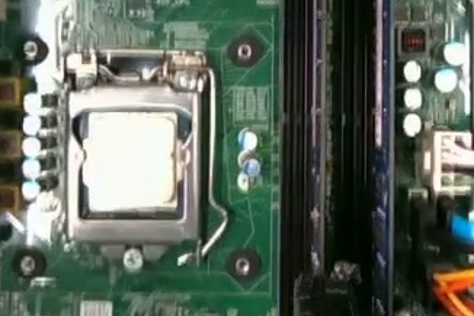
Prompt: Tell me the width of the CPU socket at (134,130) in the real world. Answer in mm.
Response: ~47 millimetres

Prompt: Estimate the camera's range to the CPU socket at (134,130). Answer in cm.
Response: ~20 centimetres

